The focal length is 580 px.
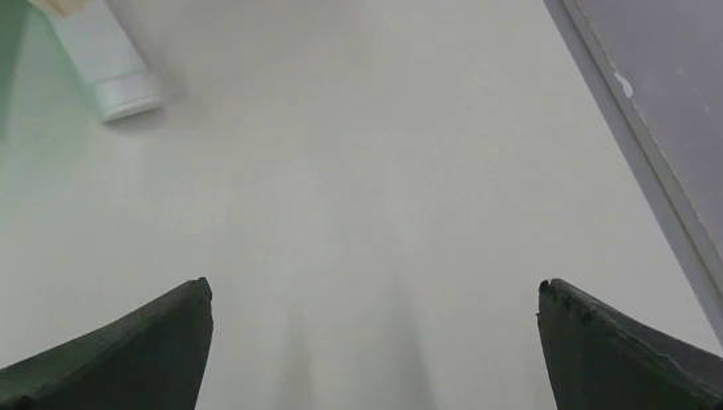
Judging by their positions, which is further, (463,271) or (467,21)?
(467,21)

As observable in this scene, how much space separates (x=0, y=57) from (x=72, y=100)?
0.045 metres

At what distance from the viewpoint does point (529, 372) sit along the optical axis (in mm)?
241

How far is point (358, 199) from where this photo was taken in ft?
0.918

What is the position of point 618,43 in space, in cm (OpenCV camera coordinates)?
(21.1, -13.2, 46.5)

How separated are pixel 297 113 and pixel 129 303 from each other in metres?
0.132

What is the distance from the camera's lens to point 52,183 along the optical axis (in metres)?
0.250

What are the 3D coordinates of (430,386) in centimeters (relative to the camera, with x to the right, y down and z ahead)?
(2.8, 7.4, 22.8)

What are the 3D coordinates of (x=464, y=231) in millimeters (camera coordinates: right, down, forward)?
(51, 13, 281)

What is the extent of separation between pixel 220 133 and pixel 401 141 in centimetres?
9.4

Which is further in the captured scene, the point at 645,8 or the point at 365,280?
the point at 645,8

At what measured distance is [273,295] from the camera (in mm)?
239

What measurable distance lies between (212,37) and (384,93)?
10.1 centimetres

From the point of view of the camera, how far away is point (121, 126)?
0.906 ft

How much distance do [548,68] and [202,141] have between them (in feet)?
0.768

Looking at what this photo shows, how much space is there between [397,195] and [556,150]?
0.361ft

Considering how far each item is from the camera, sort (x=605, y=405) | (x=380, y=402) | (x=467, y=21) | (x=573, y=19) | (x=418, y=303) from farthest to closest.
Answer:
(x=573, y=19) > (x=467, y=21) > (x=418, y=303) > (x=380, y=402) > (x=605, y=405)

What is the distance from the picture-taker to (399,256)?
0.264 m

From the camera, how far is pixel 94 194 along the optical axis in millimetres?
252

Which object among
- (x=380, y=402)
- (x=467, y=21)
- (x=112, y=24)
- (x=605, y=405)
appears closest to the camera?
(x=605, y=405)

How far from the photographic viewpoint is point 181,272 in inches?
9.33

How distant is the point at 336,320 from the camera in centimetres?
23.8

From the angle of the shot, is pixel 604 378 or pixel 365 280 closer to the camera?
pixel 604 378
